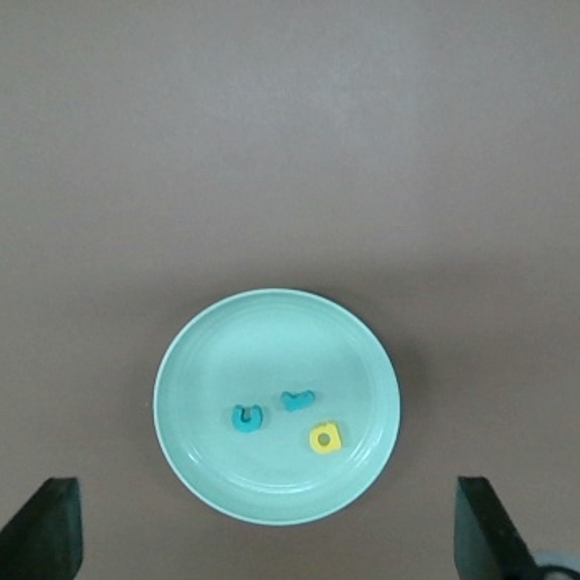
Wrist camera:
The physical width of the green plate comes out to twenty centimetres.
